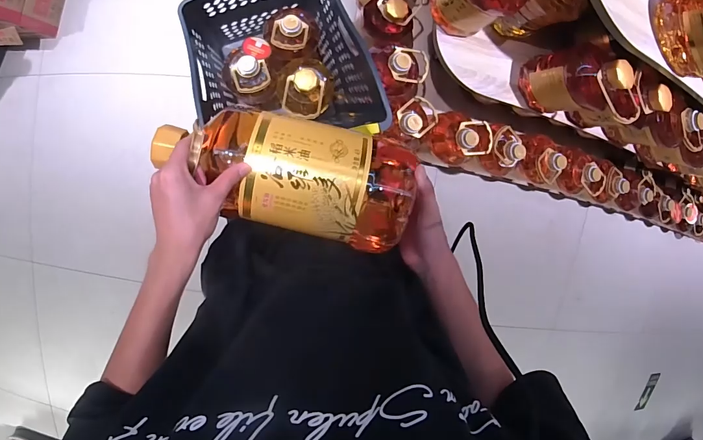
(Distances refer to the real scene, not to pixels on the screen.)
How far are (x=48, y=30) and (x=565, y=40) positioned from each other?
1.795 meters

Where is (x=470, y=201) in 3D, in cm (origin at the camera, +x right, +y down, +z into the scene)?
(46.3, -7.3, 151.6)

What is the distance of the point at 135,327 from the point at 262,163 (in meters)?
0.229

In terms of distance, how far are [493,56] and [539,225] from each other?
893mm

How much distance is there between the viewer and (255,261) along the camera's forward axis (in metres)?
0.492

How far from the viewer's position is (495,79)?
93.8 centimetres

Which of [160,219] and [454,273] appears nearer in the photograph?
[160,219]

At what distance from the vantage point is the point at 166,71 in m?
1.547

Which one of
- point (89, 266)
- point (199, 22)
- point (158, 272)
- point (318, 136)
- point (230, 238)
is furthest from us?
point (89, 266)

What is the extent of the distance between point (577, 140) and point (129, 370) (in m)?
1.593

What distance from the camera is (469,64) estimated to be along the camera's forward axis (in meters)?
0.915

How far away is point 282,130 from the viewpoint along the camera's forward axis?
45.8 centimetres

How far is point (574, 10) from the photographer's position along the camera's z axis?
71.6 centimetres

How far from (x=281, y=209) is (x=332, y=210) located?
5.9cm

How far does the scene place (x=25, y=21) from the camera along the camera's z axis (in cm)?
95.7

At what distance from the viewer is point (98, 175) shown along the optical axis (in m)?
1.547

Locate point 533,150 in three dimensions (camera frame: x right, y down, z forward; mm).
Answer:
(655, -247, 1317)

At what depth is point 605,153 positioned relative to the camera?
1428mm

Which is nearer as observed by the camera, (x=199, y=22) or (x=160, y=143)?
(x=160, y=143)

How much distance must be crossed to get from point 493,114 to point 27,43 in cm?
183.3

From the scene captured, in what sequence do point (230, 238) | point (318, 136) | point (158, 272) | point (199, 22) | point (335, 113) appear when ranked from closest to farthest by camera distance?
1. point (158, 272)
2. point (318, 136)
3. point (230, 238)
4. point (199, 22)
5. point (335, 113)

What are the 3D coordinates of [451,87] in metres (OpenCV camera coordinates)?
(0.366, -0.467, 1.352)

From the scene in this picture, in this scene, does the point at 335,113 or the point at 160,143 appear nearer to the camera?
the point at 160,143
